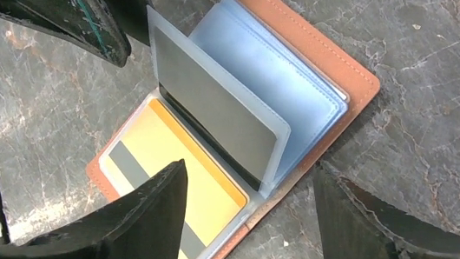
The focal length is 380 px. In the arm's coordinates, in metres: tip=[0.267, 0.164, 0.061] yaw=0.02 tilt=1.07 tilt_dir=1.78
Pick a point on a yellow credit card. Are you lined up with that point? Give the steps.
Yellow credit card: pixel (154, 142)
Where the gripper would land if it went straight down: (272, 170)
Gap right in the picture ~ -0.076 m
Gap up in the picture ~ 0.018 m
Picture right, in the arm's axes = (cos(yaw), sin(yaw)) = (cos(0.02), sin(0.02)) = (1.000, 0.020)
Picture up, in the arm's axes = (-sin(yaw), cos(yaw)) = (-0.020, 1.000)
Move = gap right * picture right + gap up * picture up = -0.076 * (1.000, 0.020) + 0.018 * (-0.020, 1.000) = (-0.076, 0.016) m
Goal = tip + move = (0.267, 0.164) + (-0.076, 0.016) = (0.191, 0.180) m
Distance to move = sqrt((-0.076)**2 + 0.016**2) = 0.078 m
Lined up (within 0.02 m)? 0.078 >= 0.02, so no
